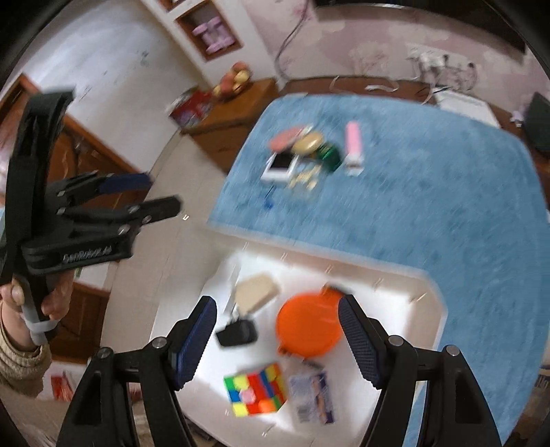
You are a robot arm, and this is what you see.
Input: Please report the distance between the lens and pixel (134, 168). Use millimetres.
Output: 1584 millimetres
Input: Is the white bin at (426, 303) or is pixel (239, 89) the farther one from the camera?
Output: pixel (239, 89)
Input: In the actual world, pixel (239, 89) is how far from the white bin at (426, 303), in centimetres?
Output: 115.0 centimetres
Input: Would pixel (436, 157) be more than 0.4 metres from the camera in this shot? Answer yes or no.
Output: no
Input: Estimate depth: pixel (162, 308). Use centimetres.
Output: 24.9 centimetres
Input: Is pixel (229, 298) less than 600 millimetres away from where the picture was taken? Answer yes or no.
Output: yes
